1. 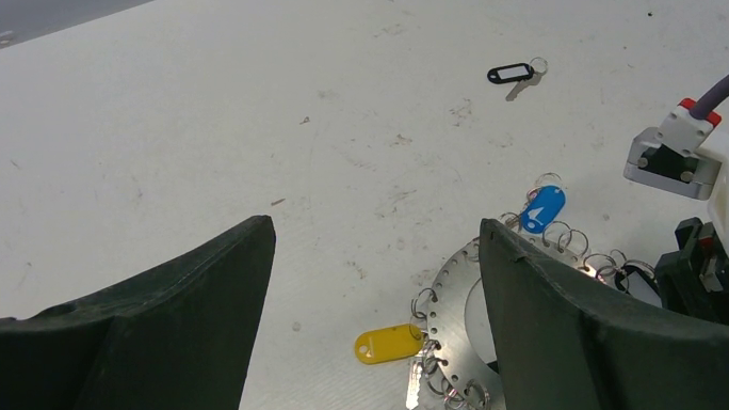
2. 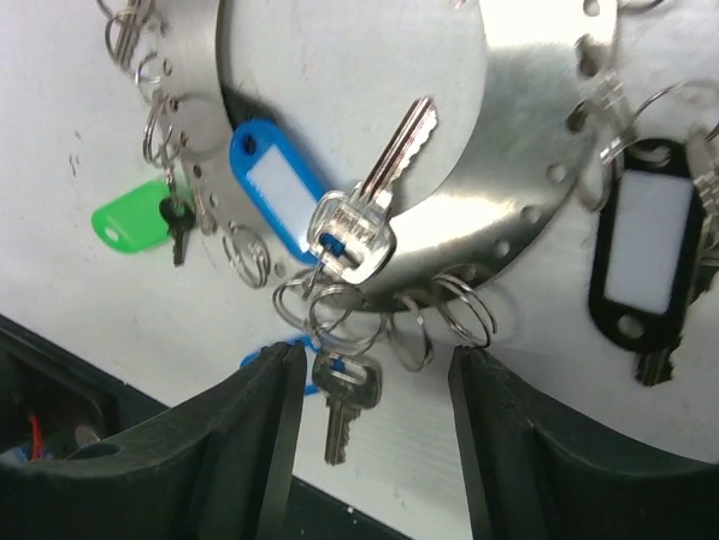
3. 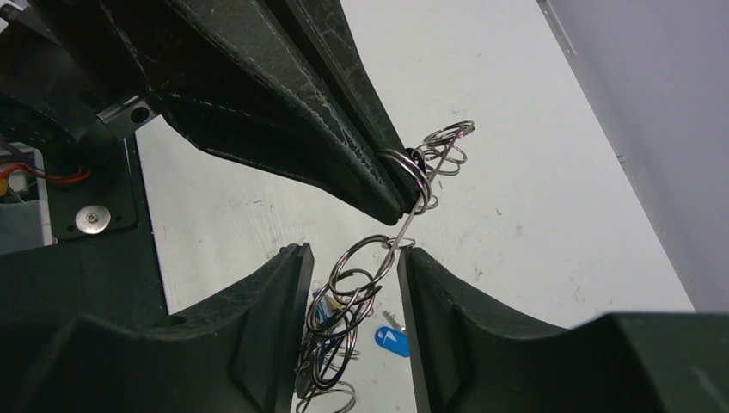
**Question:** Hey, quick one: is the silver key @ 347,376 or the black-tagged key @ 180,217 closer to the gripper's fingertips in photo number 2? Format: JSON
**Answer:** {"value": "silver key"}

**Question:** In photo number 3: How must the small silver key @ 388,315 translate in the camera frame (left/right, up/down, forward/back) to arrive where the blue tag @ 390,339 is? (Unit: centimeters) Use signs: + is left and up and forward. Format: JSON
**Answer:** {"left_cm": -0.2, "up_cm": -2.3, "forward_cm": -1.1}

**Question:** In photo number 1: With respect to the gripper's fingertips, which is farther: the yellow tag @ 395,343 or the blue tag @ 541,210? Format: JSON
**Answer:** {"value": "blue tag"}

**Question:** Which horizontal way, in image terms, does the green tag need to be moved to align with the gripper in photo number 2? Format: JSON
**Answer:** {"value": "right"}

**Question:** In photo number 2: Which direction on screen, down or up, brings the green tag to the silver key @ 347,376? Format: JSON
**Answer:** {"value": "down"}

